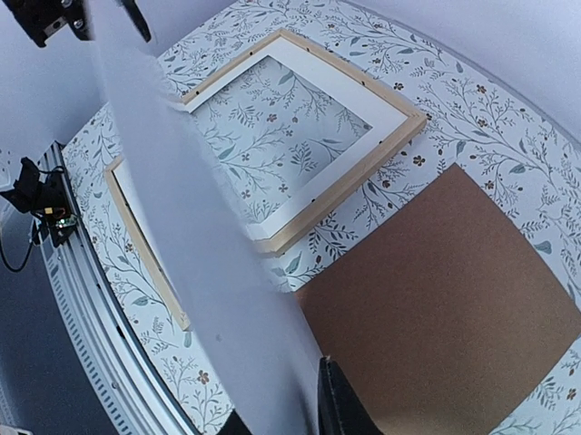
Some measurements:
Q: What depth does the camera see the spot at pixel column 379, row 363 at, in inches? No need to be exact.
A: 13 in
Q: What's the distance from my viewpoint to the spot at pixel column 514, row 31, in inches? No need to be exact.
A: 13 in
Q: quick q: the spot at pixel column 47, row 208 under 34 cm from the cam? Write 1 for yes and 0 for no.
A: 0
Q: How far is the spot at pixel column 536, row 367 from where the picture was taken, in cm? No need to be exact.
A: 27 cm
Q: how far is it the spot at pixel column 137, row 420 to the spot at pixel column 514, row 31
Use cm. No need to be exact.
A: 82 cm
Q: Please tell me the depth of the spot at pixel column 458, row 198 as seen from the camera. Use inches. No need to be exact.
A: 15 in
